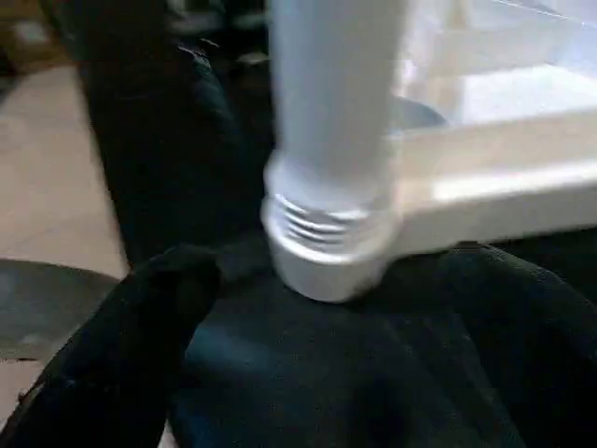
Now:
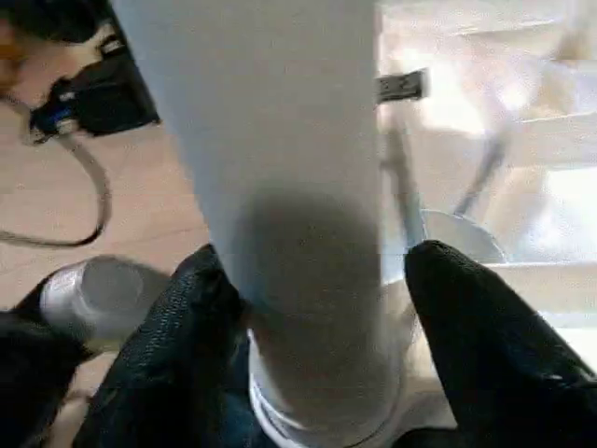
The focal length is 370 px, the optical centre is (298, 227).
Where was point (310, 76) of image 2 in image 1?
out of view
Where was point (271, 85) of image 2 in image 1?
out of view
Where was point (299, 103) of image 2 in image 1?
out of view
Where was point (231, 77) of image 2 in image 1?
out of view
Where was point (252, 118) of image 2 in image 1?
out of view
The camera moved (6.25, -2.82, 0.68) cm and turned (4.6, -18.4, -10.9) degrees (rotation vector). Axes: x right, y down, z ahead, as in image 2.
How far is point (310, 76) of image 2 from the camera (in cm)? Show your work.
Match in image 1: out of view, so can't triangulate
Depth by eye: about 5.5 cm
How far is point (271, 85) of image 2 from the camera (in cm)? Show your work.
Match in image 1: out of view, so can't triangulate
Depth by eye: about 5.5 cm
